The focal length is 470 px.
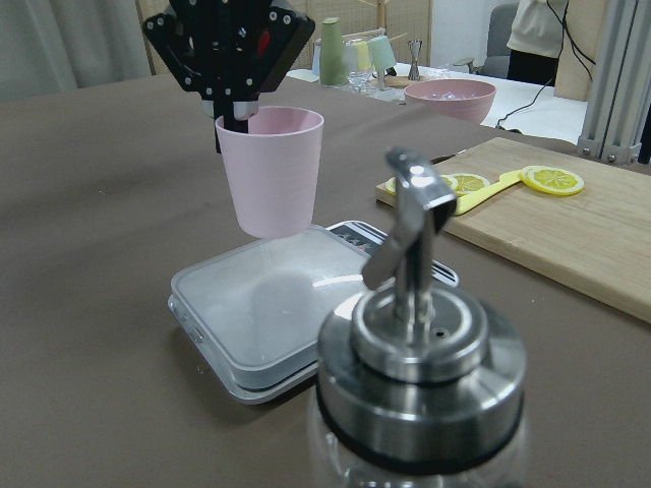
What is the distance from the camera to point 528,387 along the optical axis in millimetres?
308

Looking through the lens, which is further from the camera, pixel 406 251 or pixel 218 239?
pixel 218 239

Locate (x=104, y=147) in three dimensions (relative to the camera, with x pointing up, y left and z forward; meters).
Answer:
(0.163, 0.383, 0.809)

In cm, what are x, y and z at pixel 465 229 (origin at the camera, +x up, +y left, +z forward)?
(1.3, -13.7, 46.4)

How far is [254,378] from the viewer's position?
0.288m

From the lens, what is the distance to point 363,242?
0.438 m

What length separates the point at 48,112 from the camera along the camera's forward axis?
105.9 cm

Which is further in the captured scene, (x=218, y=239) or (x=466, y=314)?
(x=218, y=239)

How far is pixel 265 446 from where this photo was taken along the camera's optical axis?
283 mm

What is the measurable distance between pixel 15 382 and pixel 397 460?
330mm

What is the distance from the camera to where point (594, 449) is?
266mm

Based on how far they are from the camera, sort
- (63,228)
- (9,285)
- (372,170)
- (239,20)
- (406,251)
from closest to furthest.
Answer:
(406,251) → (239,20) → (9,285) → (63,228) → (372,170)

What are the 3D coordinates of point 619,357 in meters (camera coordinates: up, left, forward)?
(-0.080, -0.203, 0.324)

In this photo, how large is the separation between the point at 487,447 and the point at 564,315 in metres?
0.279

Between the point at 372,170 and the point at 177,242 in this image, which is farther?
the point at 372,170

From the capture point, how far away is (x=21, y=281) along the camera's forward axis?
459mm

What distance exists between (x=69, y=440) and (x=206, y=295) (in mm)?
126

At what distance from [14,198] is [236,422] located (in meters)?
0.532

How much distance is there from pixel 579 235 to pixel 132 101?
101.4 cm

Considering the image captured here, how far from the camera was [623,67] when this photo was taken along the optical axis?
0.546 m

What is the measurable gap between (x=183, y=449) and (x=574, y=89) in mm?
1307

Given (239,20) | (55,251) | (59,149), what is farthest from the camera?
(59,149)

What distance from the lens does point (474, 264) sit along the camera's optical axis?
432 mm
